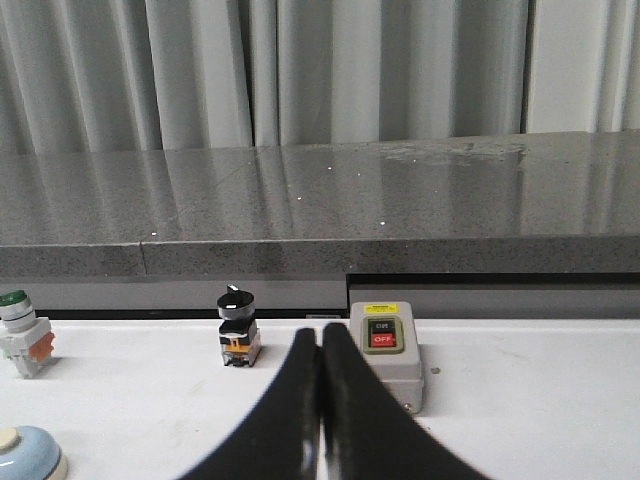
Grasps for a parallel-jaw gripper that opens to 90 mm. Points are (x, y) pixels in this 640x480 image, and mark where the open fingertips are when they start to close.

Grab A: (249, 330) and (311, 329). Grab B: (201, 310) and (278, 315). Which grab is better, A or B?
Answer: B

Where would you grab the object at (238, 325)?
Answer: [[208, 318], [266, 316]]

